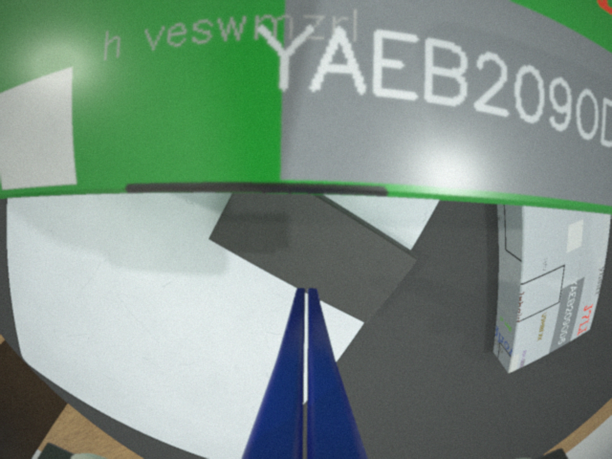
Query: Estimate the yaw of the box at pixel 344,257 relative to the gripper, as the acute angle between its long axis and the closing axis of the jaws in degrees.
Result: Approx. 31 degrees
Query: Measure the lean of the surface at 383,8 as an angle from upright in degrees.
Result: Approx. 90 degrees
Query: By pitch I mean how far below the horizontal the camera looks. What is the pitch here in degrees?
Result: Approx. 71 degrees
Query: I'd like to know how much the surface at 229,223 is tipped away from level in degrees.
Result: Approx. 0 degrees
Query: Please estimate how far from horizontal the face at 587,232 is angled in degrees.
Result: Approx. 0 degrees
